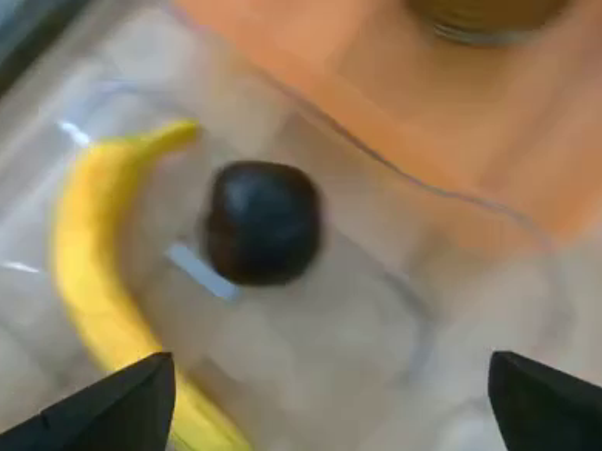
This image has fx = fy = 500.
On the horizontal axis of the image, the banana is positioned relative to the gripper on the left.
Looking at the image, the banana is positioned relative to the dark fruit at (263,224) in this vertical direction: down.
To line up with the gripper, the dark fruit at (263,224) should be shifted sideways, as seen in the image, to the right.
